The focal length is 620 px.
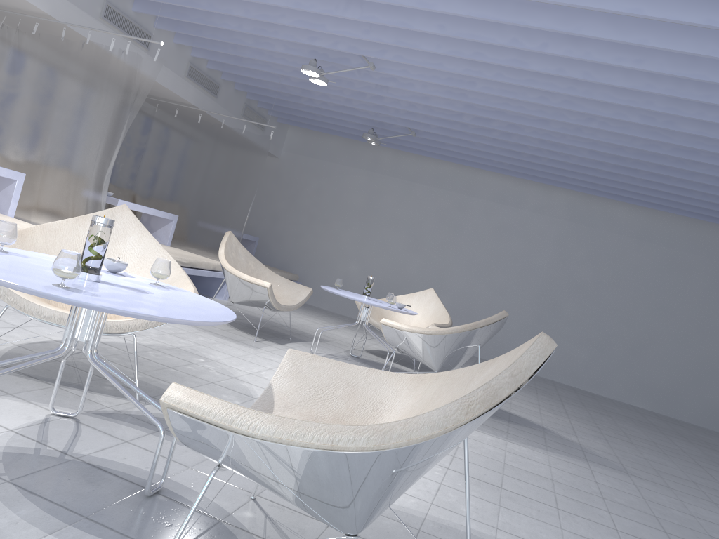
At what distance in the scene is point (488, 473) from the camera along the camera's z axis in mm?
2974

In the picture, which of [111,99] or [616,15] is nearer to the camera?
[616,15]

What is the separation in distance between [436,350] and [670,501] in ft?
5.34

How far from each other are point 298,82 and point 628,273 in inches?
193

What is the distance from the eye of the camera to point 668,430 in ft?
21.4

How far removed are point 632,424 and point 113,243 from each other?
17.6 ft

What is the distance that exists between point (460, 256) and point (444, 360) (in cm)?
455

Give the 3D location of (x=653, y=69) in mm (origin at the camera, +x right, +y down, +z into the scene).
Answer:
(1835, -1252, 3887)

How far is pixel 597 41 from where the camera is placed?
3.98m

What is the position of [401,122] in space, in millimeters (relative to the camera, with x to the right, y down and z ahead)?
(481, -1694, 7170)

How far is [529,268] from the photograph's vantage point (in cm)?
849

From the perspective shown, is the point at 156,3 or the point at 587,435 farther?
the point at 156,3

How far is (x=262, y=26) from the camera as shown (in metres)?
5.36

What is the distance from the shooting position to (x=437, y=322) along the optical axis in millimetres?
5967

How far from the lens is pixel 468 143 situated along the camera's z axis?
731 cm

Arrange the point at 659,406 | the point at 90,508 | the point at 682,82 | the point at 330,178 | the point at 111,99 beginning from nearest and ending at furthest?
the point at 90,508, the point at 682,82, the point at 111,99, the point at 659,406, the point at 330,178

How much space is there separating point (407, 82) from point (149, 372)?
12.4 ft

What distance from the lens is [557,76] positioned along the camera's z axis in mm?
4716

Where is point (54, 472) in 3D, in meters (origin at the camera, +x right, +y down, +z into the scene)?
(-0.85, 0.57, 1.74)

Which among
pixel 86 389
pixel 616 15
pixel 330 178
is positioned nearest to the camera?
pixel 86 389

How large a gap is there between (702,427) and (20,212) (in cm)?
789

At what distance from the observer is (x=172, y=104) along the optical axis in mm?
7393

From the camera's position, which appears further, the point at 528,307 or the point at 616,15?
the point at 528,307
